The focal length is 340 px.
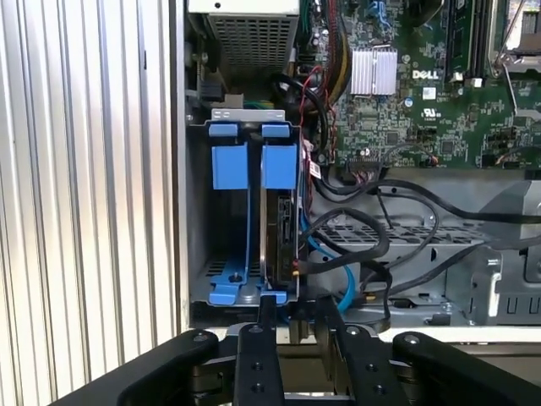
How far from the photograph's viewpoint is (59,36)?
0.337 m

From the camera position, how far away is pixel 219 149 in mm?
201

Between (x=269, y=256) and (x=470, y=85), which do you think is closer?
(x=269, y=256)

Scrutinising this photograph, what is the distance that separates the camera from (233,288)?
0.226 metres

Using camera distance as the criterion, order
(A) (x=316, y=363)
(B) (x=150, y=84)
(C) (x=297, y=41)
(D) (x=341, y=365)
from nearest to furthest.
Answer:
1. (D) (x=341, y=365)
2. (A) (x=316, y=363)
3. (C) (x=297, y=41)
4. (B) (x=150, y=84)

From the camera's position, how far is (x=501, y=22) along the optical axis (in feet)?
1.065

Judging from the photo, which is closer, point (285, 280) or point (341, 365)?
point (341, 365)

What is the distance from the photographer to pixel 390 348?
10.0cm

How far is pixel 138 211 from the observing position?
0.361 meters

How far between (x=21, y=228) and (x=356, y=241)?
0.350 metres

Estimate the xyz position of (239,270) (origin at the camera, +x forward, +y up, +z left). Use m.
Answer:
(0.266, -0.050, 0.024)

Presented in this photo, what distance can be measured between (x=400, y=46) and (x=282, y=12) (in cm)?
19.2

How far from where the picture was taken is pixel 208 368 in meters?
0.098

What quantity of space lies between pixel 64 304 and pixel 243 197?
233mm

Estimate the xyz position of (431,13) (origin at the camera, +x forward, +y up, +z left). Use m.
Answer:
(0.274, 0.161, -0.134)

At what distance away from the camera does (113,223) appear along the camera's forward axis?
0.362 meters

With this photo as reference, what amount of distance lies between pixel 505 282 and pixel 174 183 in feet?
0.893

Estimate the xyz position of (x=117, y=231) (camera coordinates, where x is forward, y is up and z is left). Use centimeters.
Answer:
(36.3, -2.6, 16.5)

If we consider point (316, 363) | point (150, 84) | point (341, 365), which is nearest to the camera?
point (341, 365)

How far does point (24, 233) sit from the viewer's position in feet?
1.179

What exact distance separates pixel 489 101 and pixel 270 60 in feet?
0.767

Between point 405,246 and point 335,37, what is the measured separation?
0.571 ft
